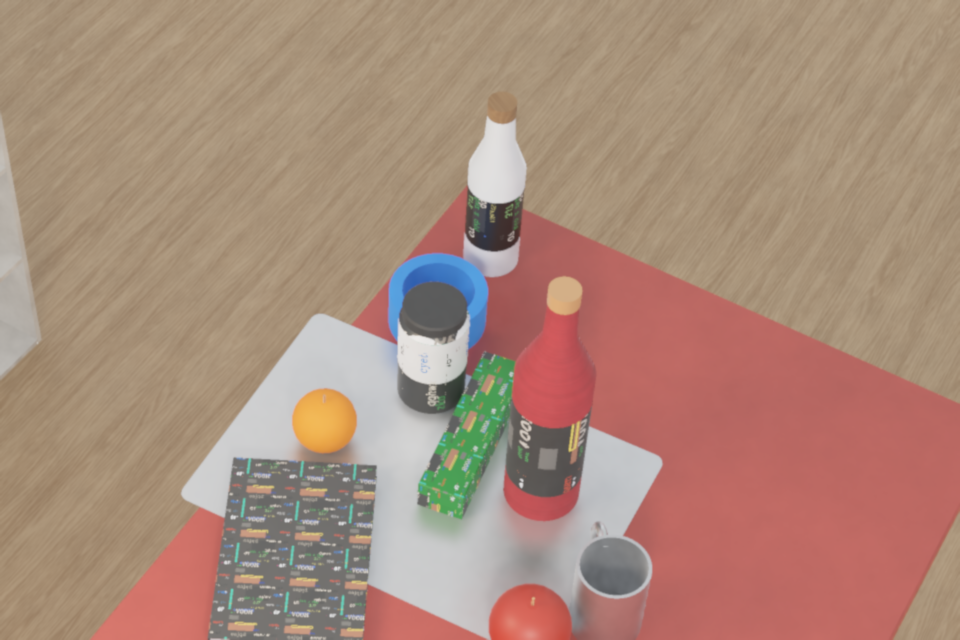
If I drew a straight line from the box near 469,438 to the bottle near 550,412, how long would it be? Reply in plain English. 0.17 m
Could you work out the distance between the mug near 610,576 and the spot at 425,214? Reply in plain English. Approximately 1.64 m.
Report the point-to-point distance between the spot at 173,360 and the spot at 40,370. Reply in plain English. 0.21 m
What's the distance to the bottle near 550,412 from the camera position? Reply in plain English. Maybe 1.87 m.
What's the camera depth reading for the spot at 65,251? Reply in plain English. It's about 3.40 m away.
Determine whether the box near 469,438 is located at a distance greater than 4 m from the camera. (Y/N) N
